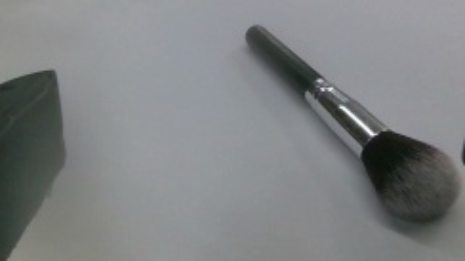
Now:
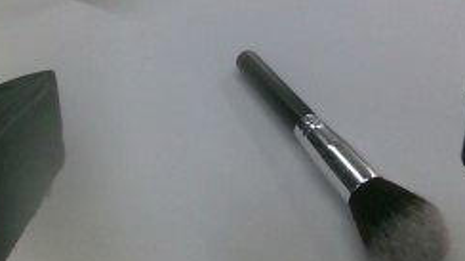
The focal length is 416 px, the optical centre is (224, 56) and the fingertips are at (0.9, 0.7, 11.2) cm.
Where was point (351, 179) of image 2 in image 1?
[362, 134]
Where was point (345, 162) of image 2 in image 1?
[356, 120]
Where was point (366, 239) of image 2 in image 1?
[380, 186]
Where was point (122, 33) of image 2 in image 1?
[131, 14]
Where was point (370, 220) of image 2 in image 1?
[384, 166]
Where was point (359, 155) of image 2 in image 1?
[368, 112]
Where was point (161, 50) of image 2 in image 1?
[169, 29]
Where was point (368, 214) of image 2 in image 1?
[382, 161]
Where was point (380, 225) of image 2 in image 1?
[393, 170]
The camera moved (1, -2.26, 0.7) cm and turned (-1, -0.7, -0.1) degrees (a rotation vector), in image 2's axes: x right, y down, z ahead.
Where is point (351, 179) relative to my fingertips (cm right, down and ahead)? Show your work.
In image 1: (362, 134)
Lens distortion: small
With the camera's turn undone = (362, 134) rotated by (1, 0.7, 0.1) degrees = (367, 127)
Shift in y = 127 − 179 = -52 px
Pixels from centre = 127 − 56 = 71 px
Depth = (focal length × move down − pixels from centre × move ahead) ÷ shift = (416 × (-2.26) − 71 × 0.7) ÷ (-52) = (-940.16 − 49.7) ÷ (-52) = -989.86 ÷ (-52) = 19.0 cm
Right of the camera = (x − centre x) × depth ÷ focal length = (351 − 224) × 19.0 ÷ 416 = 5.8 cm
Down from the camera = (y − centre y) × depth ÷ focal length = (179 − 56) × 19.0 ÷ 416 = 5.6 cm
From the fingertips = (right, down, depth) − fingertips = (5.8, 5.6, 19.0) − (0.9, 0.7, 11.2) = (4.9, 4.9, 7.8) cm
Would closing now pinch that exact spot? no
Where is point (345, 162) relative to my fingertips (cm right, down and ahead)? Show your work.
In image 1: (356, 120)
Lens distortion: small
With the camera's turn undone = (356, 120) rotated by (1, 0.7, 0.1) degrees = (361, 113)
Shift in y = 113 − 162 = -49 px
Pixels from centre = 113 − 56 = 57 px
Depth = (focal length × move down − pixels from centre × move ahead) ÷ shift = (416 × (-2.26) − 57 × 0.7) ÷ (-49) = (-940.16 − 39.9) ÷ (-49) = -980.06 ÷ (-49) = 20.0 cm
Right of the camera = (x − centre x) × depth ÷ focal length = (345 − 224) × 20.0 ÷ 416 = 5.8 cm
Down from the camera = (y − centre y) × depth ÷ focal length = (162 − 56) × 20.0 ÷ 416 = 5.1 cm
From the fingertips = (right, down, depth) − fingertips = (5.8, 5.1, 20.0) − (0.9, 0.7, 11.2) = (4.9, 4.4, 8.8) cm
Would closing now pinch that exact spot? no
